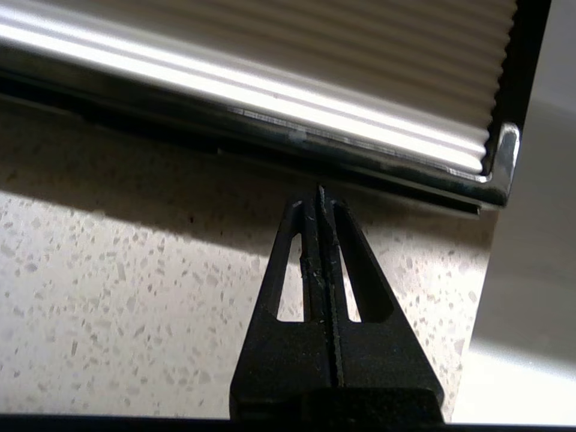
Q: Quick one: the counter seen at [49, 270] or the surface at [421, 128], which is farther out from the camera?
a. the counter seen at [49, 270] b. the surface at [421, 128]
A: a
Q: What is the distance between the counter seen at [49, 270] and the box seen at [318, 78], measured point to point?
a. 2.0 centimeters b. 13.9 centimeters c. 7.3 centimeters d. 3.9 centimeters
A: b
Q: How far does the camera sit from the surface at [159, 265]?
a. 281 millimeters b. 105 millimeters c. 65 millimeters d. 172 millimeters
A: d
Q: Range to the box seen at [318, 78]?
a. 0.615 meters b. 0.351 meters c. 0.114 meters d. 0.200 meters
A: c
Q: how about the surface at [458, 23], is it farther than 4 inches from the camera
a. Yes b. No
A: a
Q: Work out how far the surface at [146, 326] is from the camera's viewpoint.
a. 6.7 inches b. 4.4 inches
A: a
